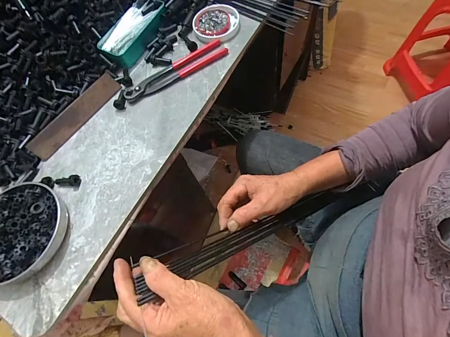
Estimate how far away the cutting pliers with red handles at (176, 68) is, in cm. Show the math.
Endpoints: (126, 99), (223, 46)
Real span ~ 20.1 cm
Span in pixels = sqrt((223 - 126)**2 + (99 - 46)**2) = 111 px
Focal length ~ 270 px
Depth = focal length * real span / span in pixels = 270 * 20.1 / 111 = 48.9 cm
